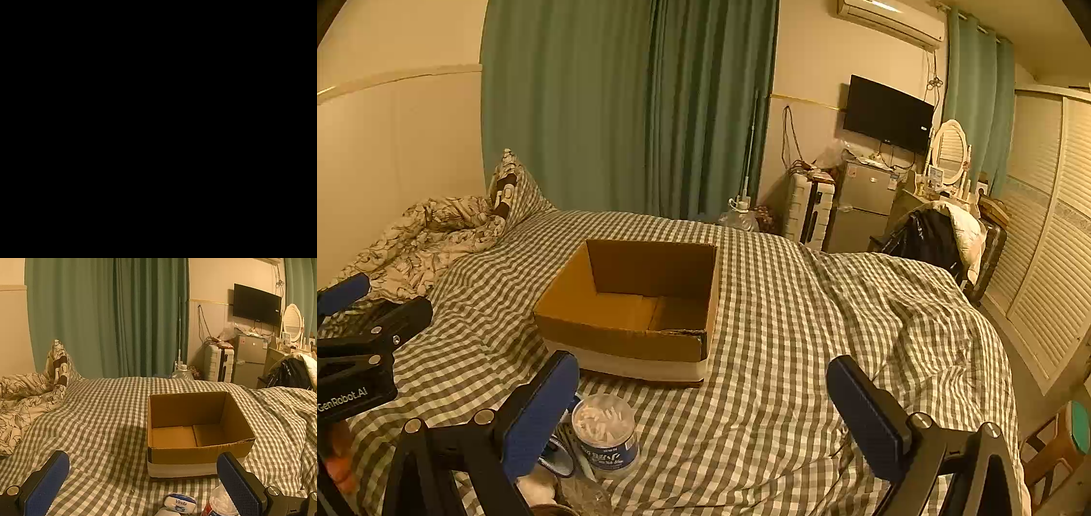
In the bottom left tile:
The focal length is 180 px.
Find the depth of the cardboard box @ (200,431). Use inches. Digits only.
18.7

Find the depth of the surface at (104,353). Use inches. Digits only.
70.7

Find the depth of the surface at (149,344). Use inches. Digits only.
90.2

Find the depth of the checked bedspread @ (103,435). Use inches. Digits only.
17.9

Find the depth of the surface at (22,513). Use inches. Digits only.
1.7

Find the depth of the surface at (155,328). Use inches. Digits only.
87.5

